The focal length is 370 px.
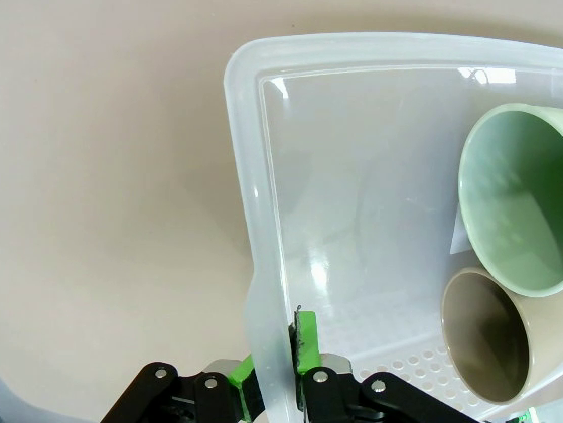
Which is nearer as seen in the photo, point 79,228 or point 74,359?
point 79,228

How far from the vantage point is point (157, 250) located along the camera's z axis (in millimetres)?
258

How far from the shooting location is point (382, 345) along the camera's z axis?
9.68 inches

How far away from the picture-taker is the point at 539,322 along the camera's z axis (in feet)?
0.454

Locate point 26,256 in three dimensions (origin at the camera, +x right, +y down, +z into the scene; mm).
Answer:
(-230, 38, 273)

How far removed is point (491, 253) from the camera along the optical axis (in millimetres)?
166

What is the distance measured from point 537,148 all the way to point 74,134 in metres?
0.286

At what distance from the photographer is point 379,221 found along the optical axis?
0.681 ft

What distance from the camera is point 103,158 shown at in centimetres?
22.7

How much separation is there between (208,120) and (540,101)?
0.698ft

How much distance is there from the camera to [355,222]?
20.6cm

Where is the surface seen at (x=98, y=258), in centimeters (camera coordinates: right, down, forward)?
(-14.7, 3.6, 26.6)

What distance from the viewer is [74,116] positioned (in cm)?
21.3

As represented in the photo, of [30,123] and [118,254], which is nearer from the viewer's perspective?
[30,123]

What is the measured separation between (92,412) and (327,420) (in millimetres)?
458

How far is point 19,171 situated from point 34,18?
4.66 inches

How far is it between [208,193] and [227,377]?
0.485ft

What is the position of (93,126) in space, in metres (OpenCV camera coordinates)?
(-0.124, -0.057, 0.216)

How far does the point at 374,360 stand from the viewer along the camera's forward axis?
0.790 feet

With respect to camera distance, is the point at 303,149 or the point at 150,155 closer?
the point at 303,149

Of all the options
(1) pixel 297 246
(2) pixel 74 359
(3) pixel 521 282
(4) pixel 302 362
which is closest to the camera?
(4) pixel 302 362

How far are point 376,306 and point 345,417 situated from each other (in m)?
0.161

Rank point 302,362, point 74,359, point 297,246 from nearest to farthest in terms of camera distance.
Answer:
point 302,362 < point 297,246 < point 74,359
